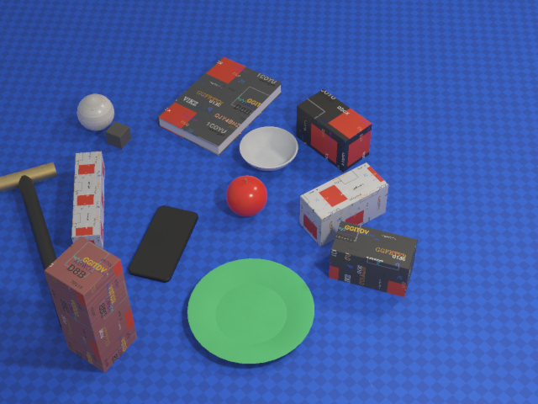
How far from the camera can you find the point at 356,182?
154.2cm

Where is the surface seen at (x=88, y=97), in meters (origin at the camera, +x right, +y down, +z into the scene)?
(-0.325, -0.189, 1.696)

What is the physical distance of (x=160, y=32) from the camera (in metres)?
1.92

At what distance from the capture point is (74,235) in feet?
4.97

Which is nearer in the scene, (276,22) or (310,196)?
(310,196)

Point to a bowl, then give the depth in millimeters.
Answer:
[268,148], 1690 millimeters

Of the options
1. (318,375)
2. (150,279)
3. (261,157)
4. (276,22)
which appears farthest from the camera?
(276,22)

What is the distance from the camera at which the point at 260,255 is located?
60.43 inches

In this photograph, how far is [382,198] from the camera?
5.105 feet

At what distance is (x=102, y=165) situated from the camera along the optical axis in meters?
1.63

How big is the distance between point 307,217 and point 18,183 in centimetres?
50.4

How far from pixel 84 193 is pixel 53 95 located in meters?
0.31

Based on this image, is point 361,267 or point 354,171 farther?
point 354,171

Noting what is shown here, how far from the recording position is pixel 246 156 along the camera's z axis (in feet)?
5.46

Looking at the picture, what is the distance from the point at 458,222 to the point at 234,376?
0.47 m

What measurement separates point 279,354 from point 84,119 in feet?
1.94

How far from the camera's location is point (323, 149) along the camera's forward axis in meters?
1.66

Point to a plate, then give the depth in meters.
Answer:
[250, 310], 1.458 meters

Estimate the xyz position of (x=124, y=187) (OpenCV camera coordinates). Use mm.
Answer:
(-251, -26, 1638)
